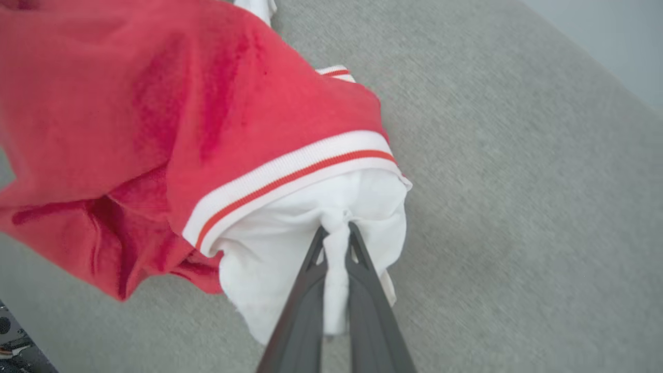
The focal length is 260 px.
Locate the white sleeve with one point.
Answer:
(289, 244)

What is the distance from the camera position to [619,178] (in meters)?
0.189

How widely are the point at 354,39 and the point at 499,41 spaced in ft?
0.398

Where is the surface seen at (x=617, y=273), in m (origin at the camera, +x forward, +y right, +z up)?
(0.172, 0.201, -0.062)

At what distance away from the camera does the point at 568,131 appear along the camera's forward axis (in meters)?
0.193

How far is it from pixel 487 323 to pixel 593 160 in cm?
14.9

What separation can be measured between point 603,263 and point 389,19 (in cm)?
23.5

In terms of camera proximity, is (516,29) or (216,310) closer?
(216,310)

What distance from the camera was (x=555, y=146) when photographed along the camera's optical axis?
188 mm

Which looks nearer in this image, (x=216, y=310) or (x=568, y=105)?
(x=216, y=310)

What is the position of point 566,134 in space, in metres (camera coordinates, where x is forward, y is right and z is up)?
(0.192, 0.179, 0.040)

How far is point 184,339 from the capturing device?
6.24 inches

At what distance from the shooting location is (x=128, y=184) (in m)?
0.126

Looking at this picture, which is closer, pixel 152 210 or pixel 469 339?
pixel 152 210

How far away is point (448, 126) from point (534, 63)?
0.104m

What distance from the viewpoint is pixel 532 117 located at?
0.191 metres

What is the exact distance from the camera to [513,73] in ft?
0.651

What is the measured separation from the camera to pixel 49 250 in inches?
4.80
